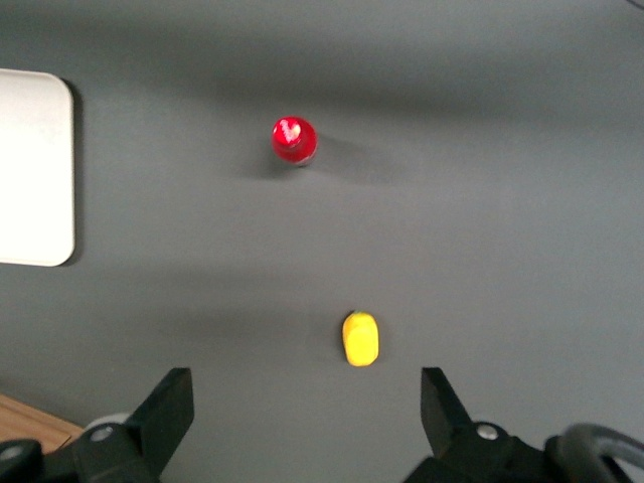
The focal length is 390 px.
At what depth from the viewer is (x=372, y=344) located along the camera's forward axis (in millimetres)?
550

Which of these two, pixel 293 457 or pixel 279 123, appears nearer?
pixel 279 123

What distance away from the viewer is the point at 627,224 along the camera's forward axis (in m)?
0.566

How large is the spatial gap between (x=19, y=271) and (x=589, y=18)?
0.880 metres

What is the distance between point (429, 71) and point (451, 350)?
408 millimetres

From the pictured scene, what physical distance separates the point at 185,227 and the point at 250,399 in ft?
0.926

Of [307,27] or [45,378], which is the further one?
[45,378]

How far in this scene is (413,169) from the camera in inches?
21.64

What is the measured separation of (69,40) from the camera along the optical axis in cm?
51.8

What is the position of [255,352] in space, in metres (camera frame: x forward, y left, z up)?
(0.588, 0.109, -0.168)

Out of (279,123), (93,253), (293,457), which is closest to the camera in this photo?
(279,123)

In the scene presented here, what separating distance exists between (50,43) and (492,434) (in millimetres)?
670

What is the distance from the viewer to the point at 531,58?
1.736ft

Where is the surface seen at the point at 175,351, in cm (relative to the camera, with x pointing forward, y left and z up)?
(58.6, 22.9, -16.7)

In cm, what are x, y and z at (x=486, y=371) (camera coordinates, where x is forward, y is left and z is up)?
(59.8, -24.8, -20.2)

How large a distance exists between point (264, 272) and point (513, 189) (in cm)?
38.1

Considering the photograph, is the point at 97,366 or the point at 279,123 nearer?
the point at 279,123

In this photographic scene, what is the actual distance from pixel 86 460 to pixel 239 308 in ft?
1.637

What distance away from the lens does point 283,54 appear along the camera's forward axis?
0.524 metres

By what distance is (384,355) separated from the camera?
59.2 cm

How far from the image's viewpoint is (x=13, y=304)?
57.1 centimetres

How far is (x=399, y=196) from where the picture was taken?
55.5 cm

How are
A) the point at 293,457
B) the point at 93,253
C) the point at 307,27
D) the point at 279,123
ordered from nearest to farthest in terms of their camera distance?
the point at 279,123, the point at 307,27, the point at 93,253, the point at 293,457
